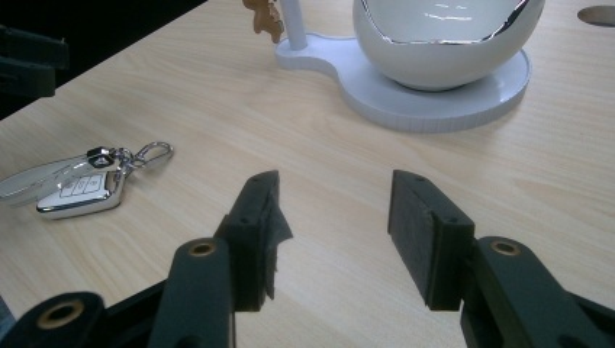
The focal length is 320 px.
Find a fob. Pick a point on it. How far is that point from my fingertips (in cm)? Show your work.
Where the fingertips would meet: at (331, 192), depth ≈ 11.2 cm
Fob: at (93, 195), depth ≈ 24.7 cm
Ahead = object depth − fingertip depth = 24.7 − 11.2 = 13.5 cm
Right of the fingertips ≈ -17.7 cm
Down from the fingertips ≈ 1.0 cm
Total distance = √(ahead² + right² + down²) = √(13.5² + (-17.7)² + 1.0²) = 22.3 cm
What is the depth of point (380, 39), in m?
0.23
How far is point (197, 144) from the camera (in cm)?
29.2
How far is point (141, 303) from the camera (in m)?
0.06
